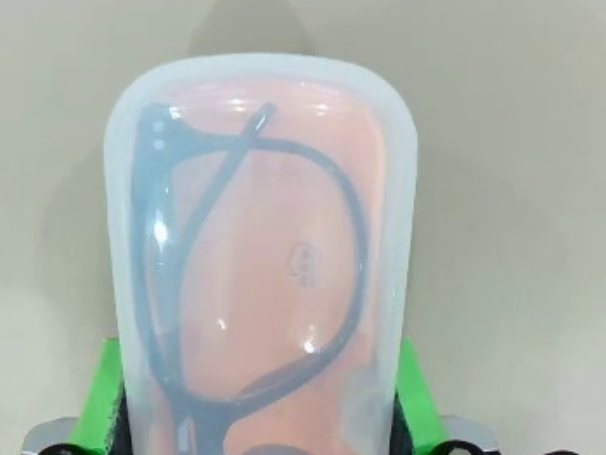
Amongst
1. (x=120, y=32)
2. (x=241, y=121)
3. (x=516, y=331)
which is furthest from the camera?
(x=516, y=331)

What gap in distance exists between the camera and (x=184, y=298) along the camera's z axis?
0.426 feet

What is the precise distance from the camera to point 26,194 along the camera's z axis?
0.16 m

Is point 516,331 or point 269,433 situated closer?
point 269,433

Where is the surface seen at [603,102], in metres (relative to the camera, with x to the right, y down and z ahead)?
(0.083, -0.034, 0.159)

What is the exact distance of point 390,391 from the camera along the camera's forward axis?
13.4 centimetres

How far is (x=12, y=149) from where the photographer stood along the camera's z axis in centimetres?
15.3

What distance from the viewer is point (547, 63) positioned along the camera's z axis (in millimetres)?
155

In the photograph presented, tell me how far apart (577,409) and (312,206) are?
0.12m

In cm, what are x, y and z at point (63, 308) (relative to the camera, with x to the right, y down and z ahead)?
(-6.7, 2.3, 16.7)

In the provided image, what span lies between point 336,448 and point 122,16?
0.12 m

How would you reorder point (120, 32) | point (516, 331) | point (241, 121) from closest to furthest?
point (241, 121)
point (120, 32)
point (516, 331)

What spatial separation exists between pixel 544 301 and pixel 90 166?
13.3 cm

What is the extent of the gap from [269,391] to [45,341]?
0.08 m

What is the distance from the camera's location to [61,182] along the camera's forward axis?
157mm

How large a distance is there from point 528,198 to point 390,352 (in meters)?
0.06

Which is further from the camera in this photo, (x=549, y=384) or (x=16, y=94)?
(x=549, y=384)

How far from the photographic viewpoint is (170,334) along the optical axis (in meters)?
0.13

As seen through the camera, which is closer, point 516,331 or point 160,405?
point 160,405

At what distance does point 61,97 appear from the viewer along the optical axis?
15.0 centimetres

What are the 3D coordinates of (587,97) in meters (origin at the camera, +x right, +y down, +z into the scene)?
(0.078, -0.035, 0.158)

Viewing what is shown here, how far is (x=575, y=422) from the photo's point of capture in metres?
0.19
